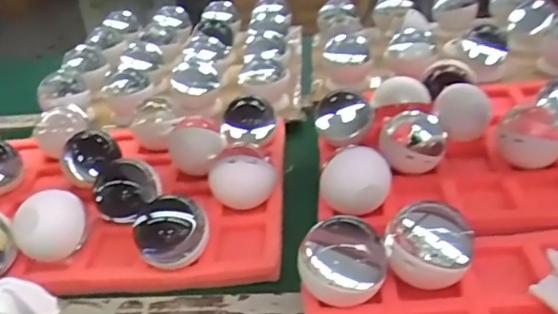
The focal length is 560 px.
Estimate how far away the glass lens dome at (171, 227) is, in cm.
57.8
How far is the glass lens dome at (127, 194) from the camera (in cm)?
65.2
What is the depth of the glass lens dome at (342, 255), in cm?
49.4
